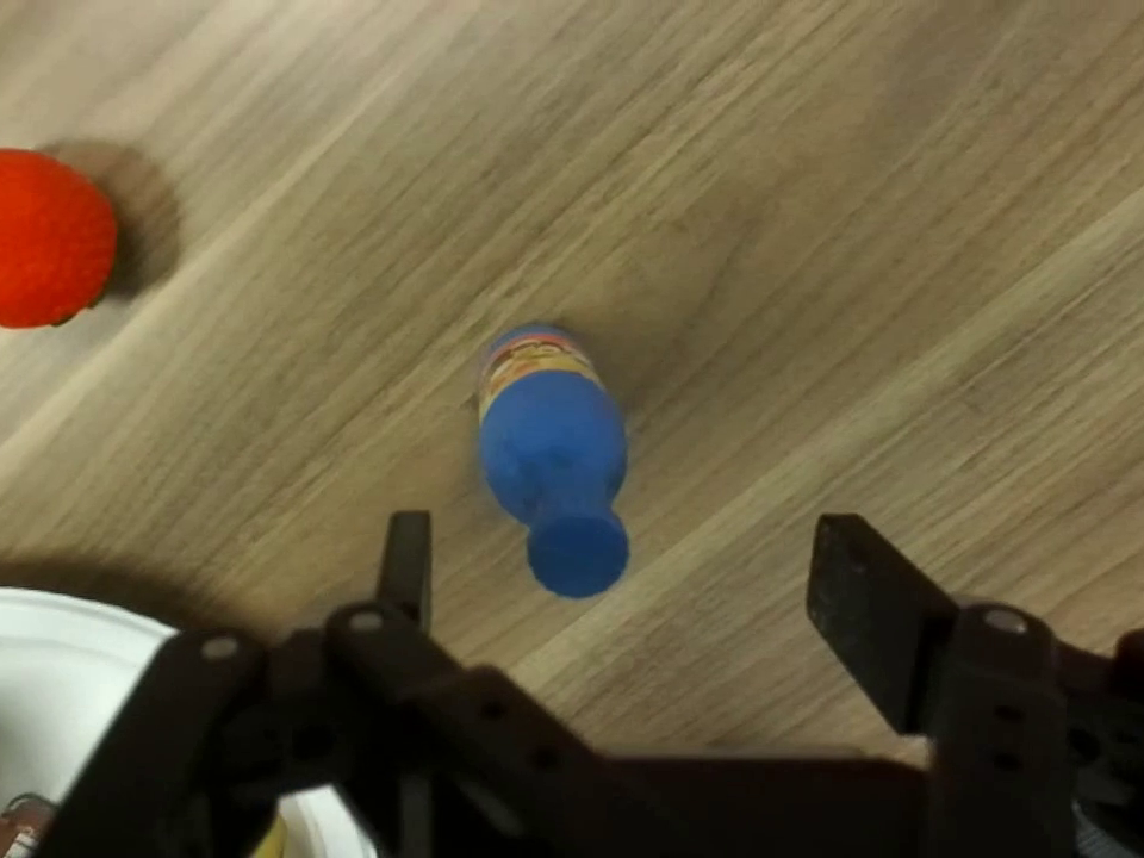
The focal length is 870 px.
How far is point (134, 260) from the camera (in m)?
0.240
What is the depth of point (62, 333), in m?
0.247
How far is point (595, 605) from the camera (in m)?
0.274
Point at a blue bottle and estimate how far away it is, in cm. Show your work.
Location: (555, 441)
Edge pixels: (479, 463), (627, 459)
Size in pixels = √((627 − 479)² + (463 − 459)²) = 148 px
Real size ≈ 3.1 cm
Distance = focal length × real size ÷ size in pixels = 870 × 3.1 ÷ 148 = 18.2 cm
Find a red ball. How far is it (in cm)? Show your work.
Location: (8, 238)
Edge pixels: (11, 149), (11, 328)
Size in pixels = 328 − 149 = 179 px
Real size ≈ 4.2 cm
Distance = focal length × real size ÷ size in pixels = 870 × 4.2 ÷ 179 = 20.4 cm
